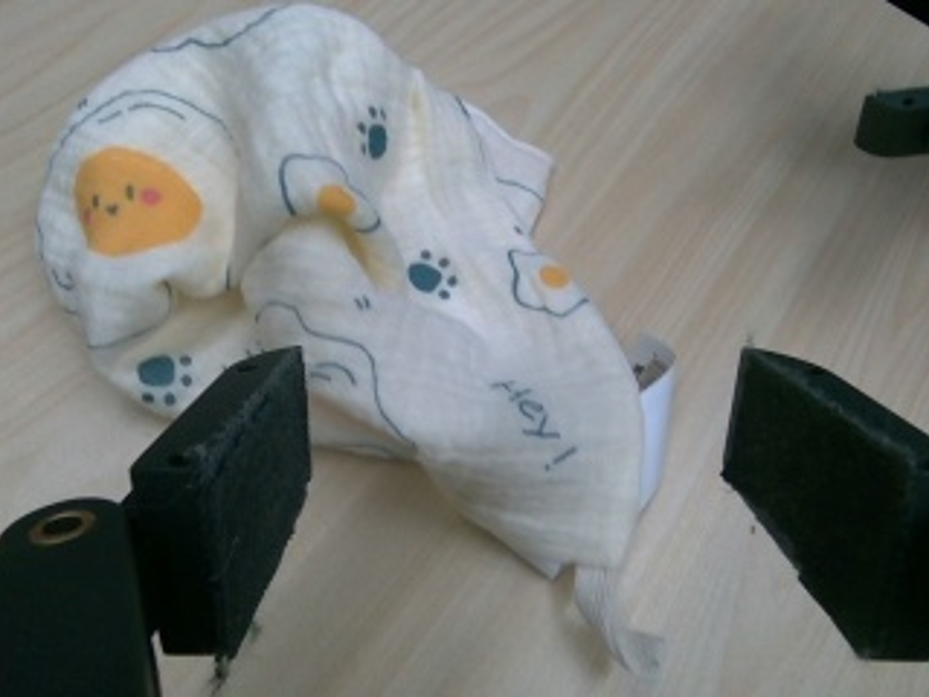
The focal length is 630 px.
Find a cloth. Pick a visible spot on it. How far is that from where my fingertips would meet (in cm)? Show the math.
Where the fingertips would meet: pixel (521, 384), depth ≈ 11.2 cm
Cloth: pixel (291, 201), depth ≈ 15.5 cm
Ahead = object depth - fingertip depth = 15.5 - 11.2 = 4.3 cm
Right of the fingertips ≈ -5.3 cm
Down from the fingertips ≈ -4.3 cm
Straight-line distance = sqrt(ahead^2 + right^2 + down^2) = sqrt(4.3^2 + (-5.3)^2 + (-4.3)^2) = 8.1 cm
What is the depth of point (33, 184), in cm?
20.1
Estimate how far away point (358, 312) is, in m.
0.151
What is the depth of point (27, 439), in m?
0.168
